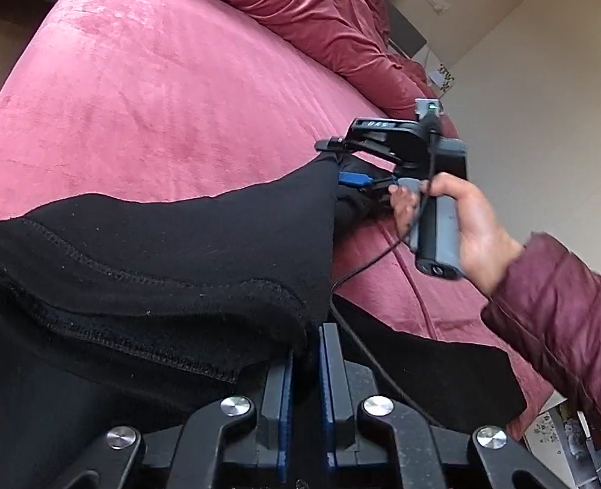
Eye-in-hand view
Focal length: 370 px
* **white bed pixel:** not visible
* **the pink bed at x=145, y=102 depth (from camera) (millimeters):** 406
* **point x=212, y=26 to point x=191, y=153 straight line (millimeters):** 505
